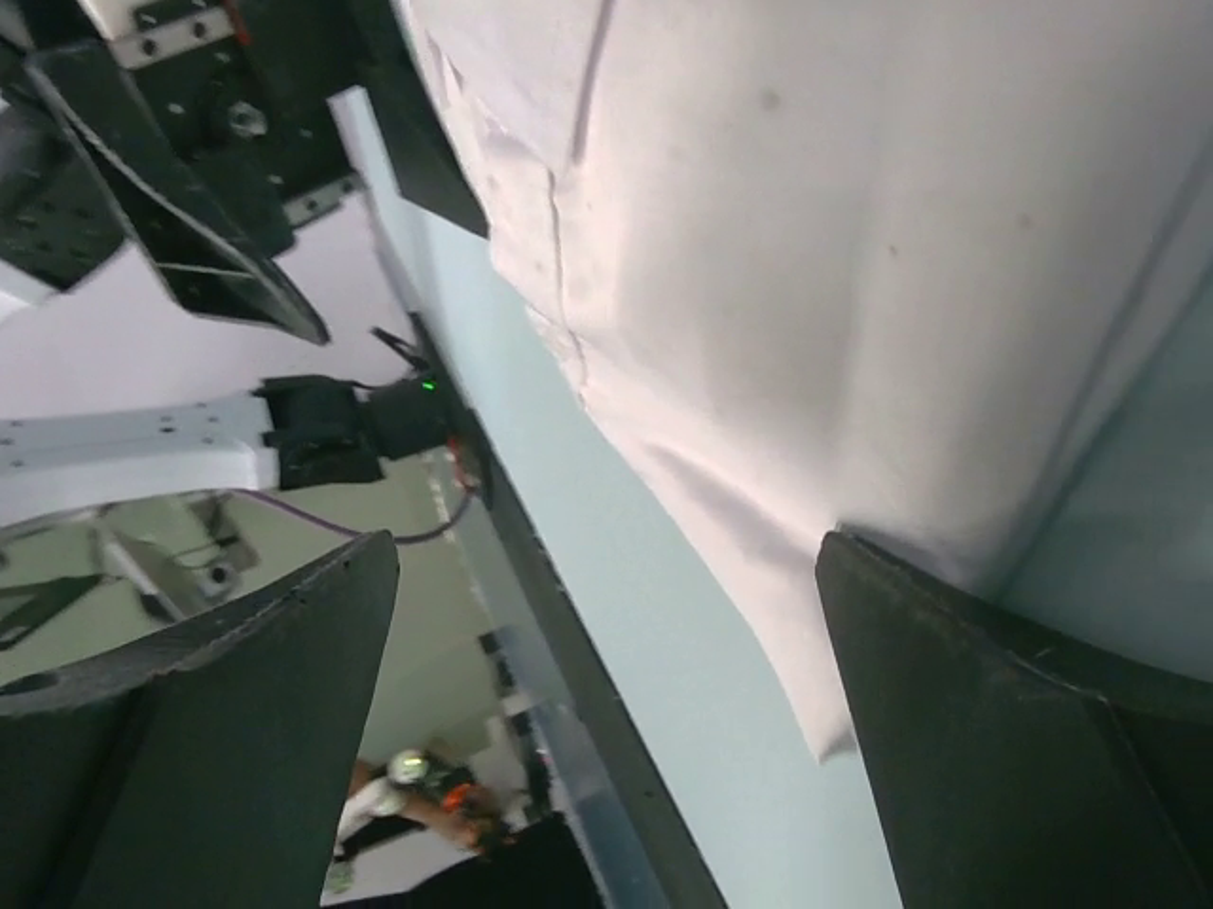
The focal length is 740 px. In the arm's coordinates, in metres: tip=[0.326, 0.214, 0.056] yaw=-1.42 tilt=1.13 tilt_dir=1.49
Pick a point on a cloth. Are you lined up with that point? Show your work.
Cloth: pixel (848, 260)
Spot straight below the gripper: (765, 488)
Gap right in the image ≈ 0.013 m
Gap up in the image ≈ 0.058 m
Image right, in the arm's axes = (cos(yaw), sin(yaw)) = (cos(-1.42), sin(-1.42)) = (0.150, -0.989)
Image up, in the arm's axes = (-sin(yaw), cos(yaw)) = (0.989, 0.150)
Move = gap right × image right + gap up × image up = 0.013 × (0.150, -0.989) + 0.058 × (0.989, 0.150) = (0.059, -0.004) m
Goal = tip + move = (0.326, 0.214) + (0.059, -0.004) = (0.385, 0.210) m
Distance to move = √(0.059² + (-0.004)²) = 0.059 m
Lined up (within 0.02 m)? 0.059 ≥ 0.02, so no
